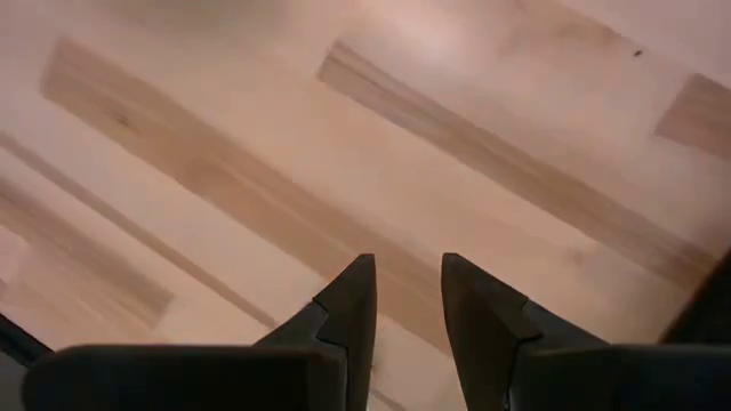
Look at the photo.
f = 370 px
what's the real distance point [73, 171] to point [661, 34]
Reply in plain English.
The real-world distance between point [73, 171] and point [661, 34] is approximately 32.7 centimetres.
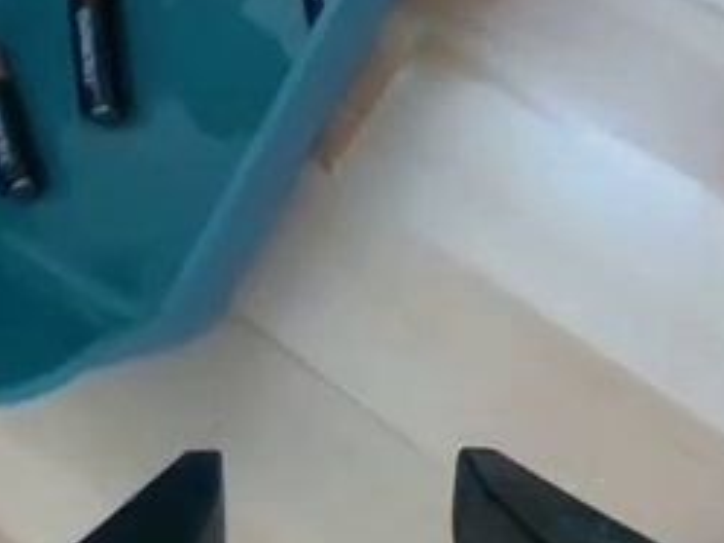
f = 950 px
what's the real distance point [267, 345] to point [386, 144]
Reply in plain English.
The real-world distance between point [267, 345] and point [386, 144] is approximately 6.0 centimetres.
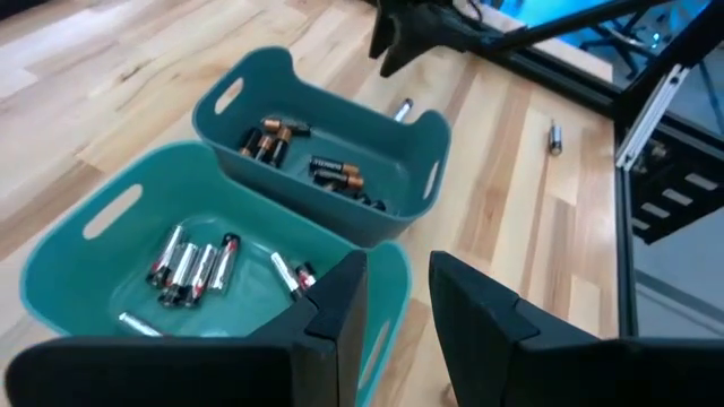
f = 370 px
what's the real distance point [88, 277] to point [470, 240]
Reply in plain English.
The real-world distance between point [88, 277] and point [470, 240] is approximately 32.3 centimetres.
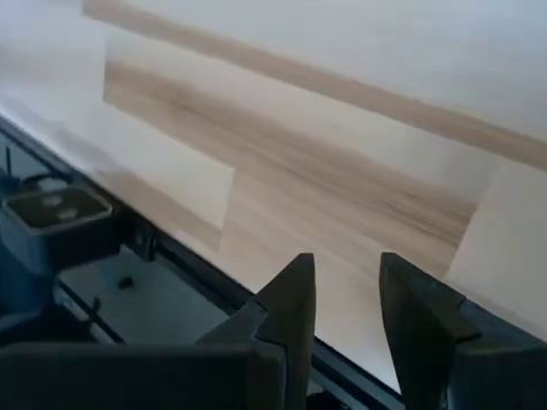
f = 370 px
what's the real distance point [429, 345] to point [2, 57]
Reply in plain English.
The real-world distance between point [429, 345] and point [2, 57] is approximately 36.4 centimetres.
